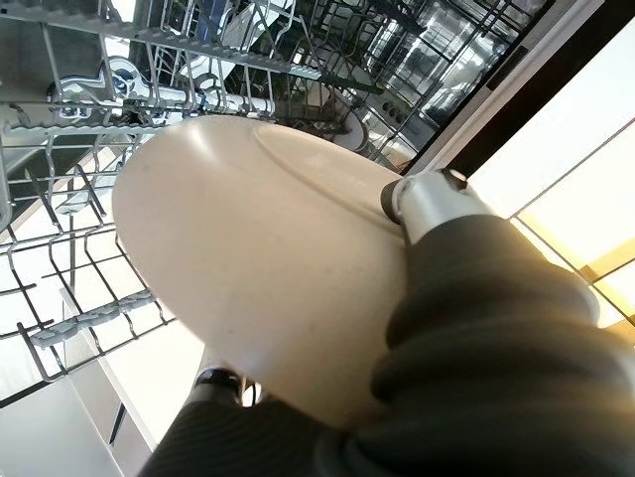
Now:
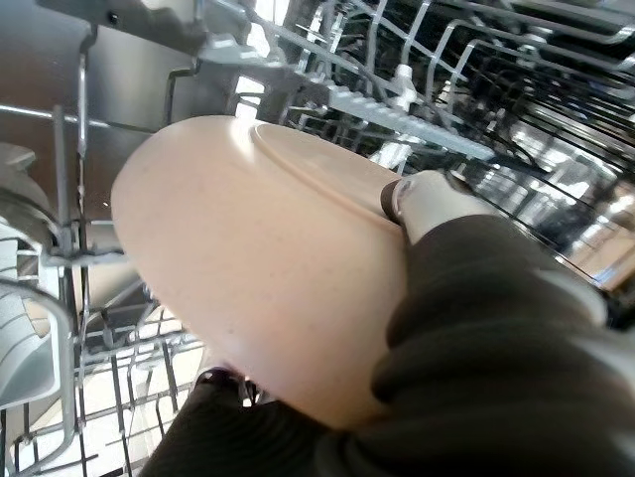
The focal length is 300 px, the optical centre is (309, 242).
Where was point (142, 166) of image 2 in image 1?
moved
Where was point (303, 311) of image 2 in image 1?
moved
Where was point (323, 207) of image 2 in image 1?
moved
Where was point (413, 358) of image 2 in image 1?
on the gripper
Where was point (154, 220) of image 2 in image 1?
moved
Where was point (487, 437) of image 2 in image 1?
on the gripper
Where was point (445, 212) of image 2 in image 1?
on the gripper
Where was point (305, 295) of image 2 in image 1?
moved
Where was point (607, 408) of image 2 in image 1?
on the gripper
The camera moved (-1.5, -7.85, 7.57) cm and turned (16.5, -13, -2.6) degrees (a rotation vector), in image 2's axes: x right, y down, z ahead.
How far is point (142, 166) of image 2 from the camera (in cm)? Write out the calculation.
In image 1: it moved, so can't triangulate
Estimated depth ~ 10.2 cm
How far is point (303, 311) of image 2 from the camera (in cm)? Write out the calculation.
In image 1: it moved, so can't triangulate
Estimated depth ~ 7.7 cm
